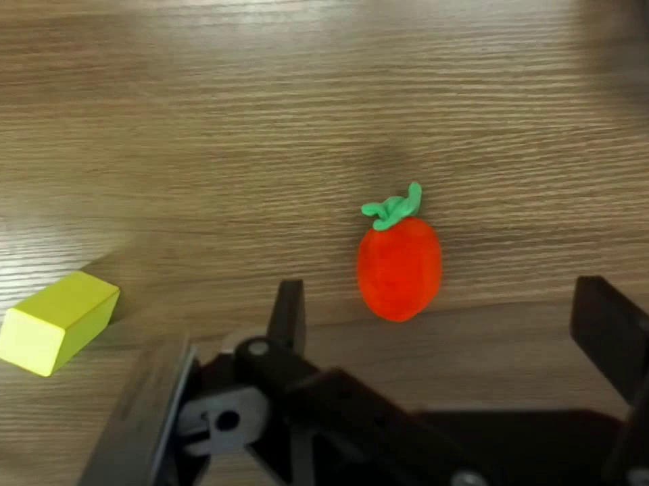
1. Wider than 18 mm? I mean the yellow block located at x=53, y=322.
Yes.
2. How long is the red-orange toy pepper located at x=398, y=248 please?
64 mm.
3. How wide do my fingers need to spread to hold the red-orange toy pepper located at x=398, y=248?
44 mm.
